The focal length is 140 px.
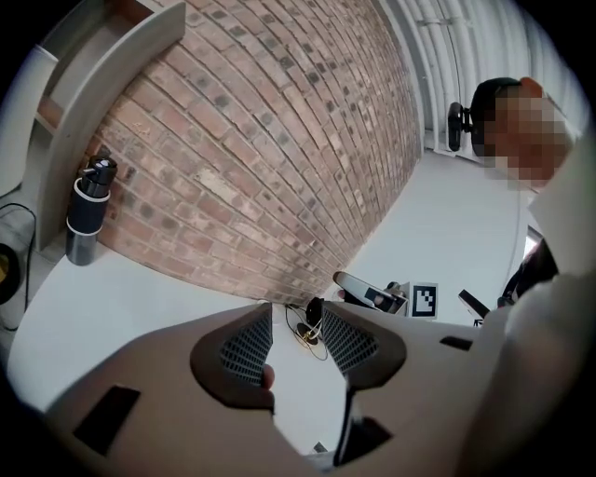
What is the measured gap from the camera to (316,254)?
75.5cm

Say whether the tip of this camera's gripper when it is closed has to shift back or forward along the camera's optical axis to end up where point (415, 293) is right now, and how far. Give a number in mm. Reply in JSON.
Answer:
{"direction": "forward", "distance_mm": 67}

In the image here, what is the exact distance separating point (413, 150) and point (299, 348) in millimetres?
1672

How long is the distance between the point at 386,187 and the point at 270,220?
2.866 feet

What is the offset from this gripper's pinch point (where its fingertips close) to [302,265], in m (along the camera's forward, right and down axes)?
(0.623, 0.025, 0.109)

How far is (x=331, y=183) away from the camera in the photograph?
1.885ft

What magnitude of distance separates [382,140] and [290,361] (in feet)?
3.807

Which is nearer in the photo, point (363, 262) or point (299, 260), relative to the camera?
point (299, 260)

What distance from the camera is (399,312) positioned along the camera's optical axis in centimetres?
17.6

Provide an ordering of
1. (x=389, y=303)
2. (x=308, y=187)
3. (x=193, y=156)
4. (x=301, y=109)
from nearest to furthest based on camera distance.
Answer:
(x=389, y=303)
(x=193, y=156)
(x=301, y=109)
(x=308, y=187)

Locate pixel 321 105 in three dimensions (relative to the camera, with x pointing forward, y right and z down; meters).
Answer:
(0.381, 0.090, -0.451)

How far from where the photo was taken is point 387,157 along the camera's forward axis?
724 millimetres

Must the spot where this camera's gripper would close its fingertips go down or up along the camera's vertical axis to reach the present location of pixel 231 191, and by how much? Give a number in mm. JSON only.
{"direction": "up", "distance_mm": 182}

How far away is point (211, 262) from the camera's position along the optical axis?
44.5 centimetres

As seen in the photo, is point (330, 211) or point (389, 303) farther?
point (330, 211)

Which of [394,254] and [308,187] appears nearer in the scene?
[308,187]

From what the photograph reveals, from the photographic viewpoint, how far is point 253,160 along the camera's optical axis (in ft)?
1.221

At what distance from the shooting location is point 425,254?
2.580ft

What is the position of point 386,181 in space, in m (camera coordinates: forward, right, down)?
(0.833, 0.624, -0.373)

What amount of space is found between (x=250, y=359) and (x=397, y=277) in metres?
1.087

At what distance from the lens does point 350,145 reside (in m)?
0.530

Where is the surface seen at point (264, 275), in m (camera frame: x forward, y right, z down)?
(0.617, -0.140, 0.181)

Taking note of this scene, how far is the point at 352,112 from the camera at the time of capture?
17.74 inches

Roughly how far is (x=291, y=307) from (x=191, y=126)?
969mm

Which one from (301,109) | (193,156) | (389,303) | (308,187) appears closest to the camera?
(389,303)

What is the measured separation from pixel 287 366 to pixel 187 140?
78.0cm

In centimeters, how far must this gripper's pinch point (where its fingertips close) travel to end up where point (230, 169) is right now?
38.8
